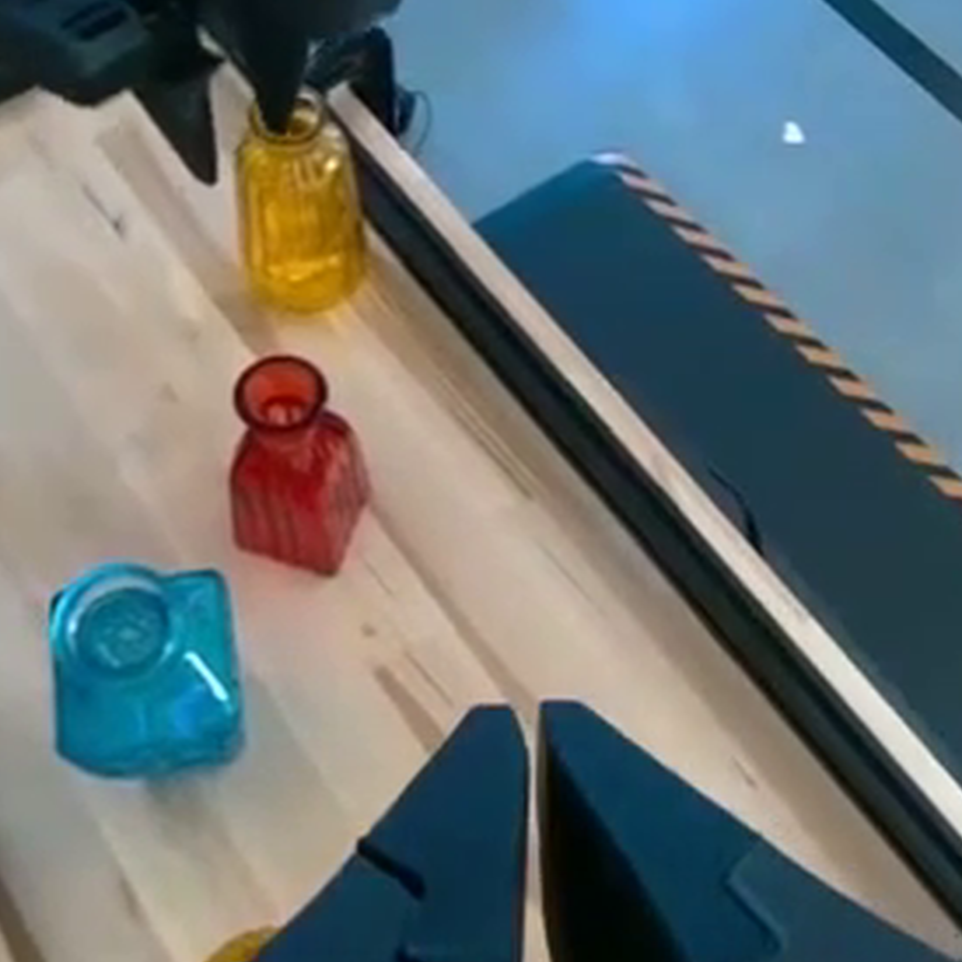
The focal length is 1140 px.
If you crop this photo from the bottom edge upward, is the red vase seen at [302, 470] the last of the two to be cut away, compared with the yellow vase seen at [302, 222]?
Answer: No
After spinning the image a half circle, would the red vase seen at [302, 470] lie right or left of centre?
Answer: Right
